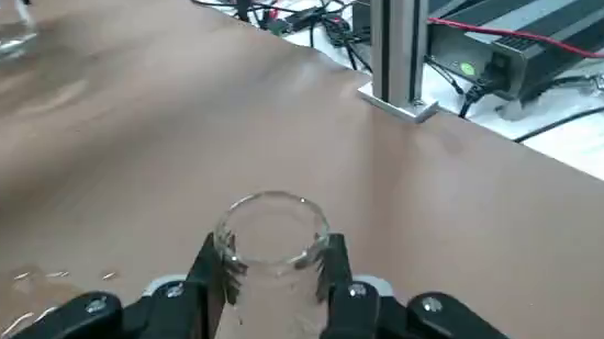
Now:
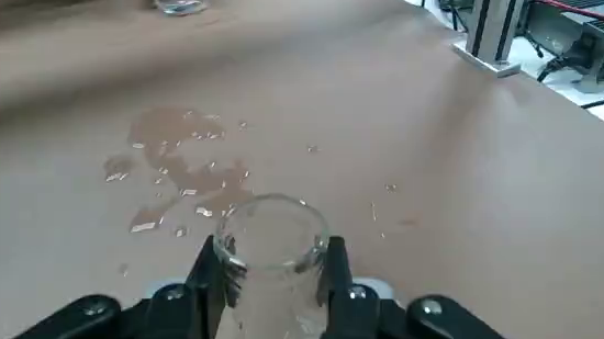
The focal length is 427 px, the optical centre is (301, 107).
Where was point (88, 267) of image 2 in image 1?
out of view
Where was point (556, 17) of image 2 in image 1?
[459, 38]
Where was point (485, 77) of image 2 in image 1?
[404, 125]
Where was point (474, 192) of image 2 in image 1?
hidden
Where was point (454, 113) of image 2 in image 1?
[381, 185]
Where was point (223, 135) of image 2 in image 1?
hidden
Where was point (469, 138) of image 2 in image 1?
[409, 219]
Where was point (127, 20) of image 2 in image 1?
out of view
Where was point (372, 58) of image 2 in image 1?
[268, 126]
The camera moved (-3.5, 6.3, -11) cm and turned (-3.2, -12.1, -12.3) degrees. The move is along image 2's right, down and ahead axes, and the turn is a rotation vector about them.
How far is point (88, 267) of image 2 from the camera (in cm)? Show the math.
In image 1: out of view, so can't triangulate
Estimated depth ≈ 32.9 cm
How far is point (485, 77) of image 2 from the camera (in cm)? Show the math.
In image 1: (404, 125)
Lens distortion: small
With the camera's turn undone = (404, 125) rotated by (3.2, 12.1, 12.3) degrees = (501, 135)
Disparity in y = 135 − 77 = 58 px
Pixels from centre = 135 − 107 = 28 px
Depth = (focal length × move down − pixels from centre × move ahead) ÷ disparity = (427 × 6.3 − 28 × (-11)) ÷ 58 = (2690.1 − (-308)) ÷ 58 = 2998.1 ÷ 58 = 51.7 cm
